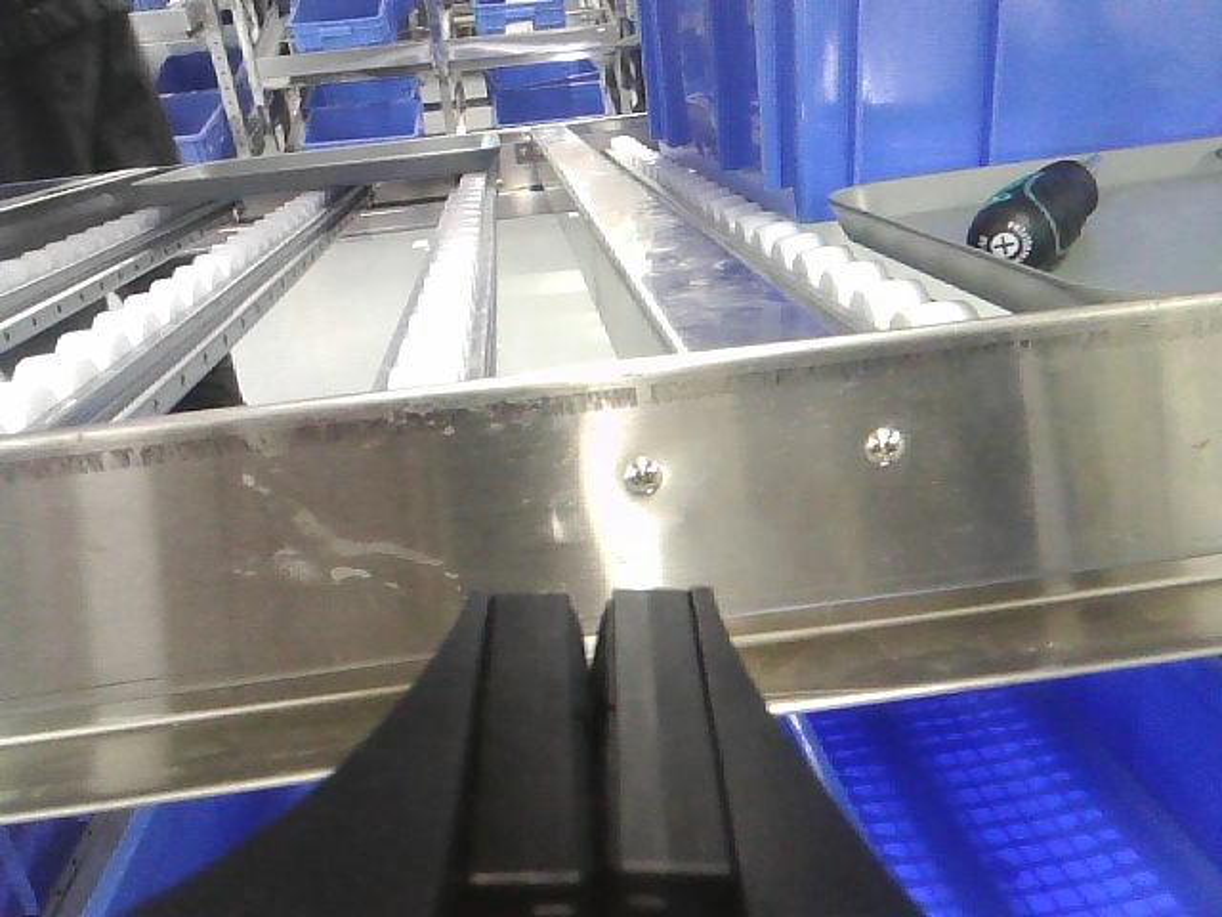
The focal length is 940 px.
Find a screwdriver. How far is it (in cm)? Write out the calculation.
Position in the image: (1028, 224)
Edges: (1009, 185), (1068, 245)
Apparent size = sqrt((1068 - 1009)**2 + (245 - 185)**2) = 84 px
True size ~ 2.9 cm
Distance from the camera = focal length * true size / apparent size = 940 * 2.9 / 84 = 32.5 cm
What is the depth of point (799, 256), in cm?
40.9
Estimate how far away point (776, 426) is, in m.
0.22
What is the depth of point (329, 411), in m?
0.20
